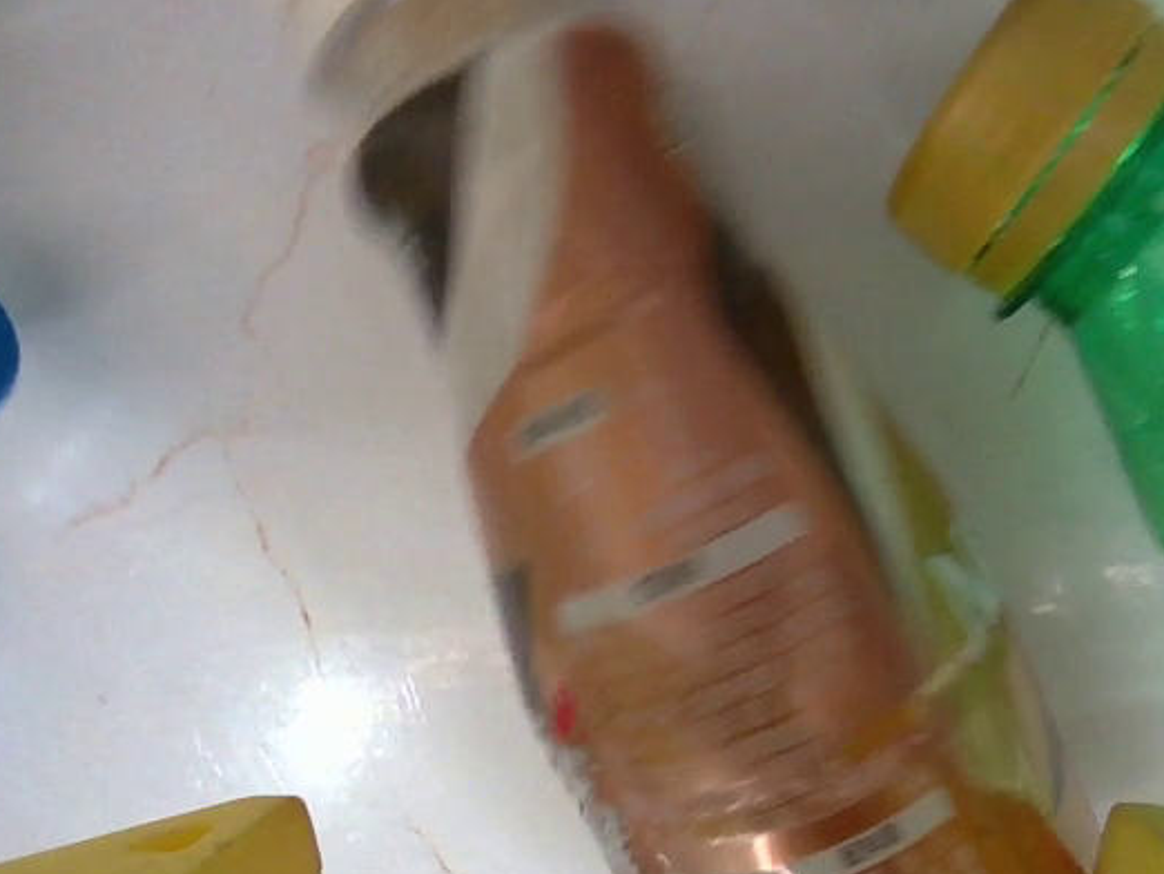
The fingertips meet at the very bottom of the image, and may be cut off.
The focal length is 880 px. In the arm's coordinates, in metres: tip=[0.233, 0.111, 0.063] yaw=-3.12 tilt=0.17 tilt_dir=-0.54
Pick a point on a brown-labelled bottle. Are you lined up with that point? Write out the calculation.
Brown-labelled bottle: at (723, 665)
Spot straight below the gripper: (708, 843)
Offset right in the picture ≈ 0.001 m
Offset up in the picture ≈ 0.023 m
Picture right, in the arm's axes = (cos(yaw), sin(yaw)) = (cos(-3.12), sin(-3.12)) = (-1.000, -0.022)
Picture up, in the arm's axes = (-sin(yaw), cos(yaw)) = (0.022, -1.000)
Move = offset right × picture right + offset up × picture up = 0.001 × (-1.000, -0.022) + 0.023 × (0.022, -1.000) = (0.000, -0.023) m
Target = tip + move = (0.233, 0.111) + (0.000, -0.023) = (0.233, 0.088) m
Length of the move = √(0.000² + (-0.023)²) = 0.023 m
Lined up (within 0.02 m)? 0.023 ≥ 0.02, so no
